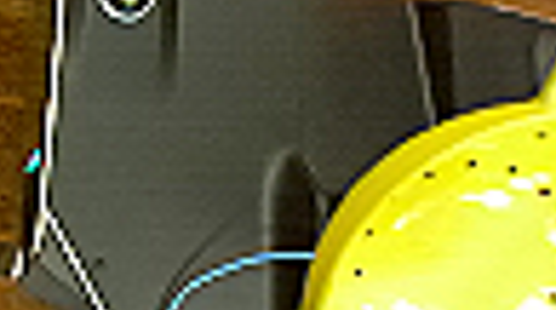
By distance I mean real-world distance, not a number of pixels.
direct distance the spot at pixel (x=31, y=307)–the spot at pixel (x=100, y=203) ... 35 centimeters
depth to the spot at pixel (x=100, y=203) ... 40 centimeters
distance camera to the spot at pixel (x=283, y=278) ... 46 centimeters
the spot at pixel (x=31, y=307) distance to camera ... 65 centimeters
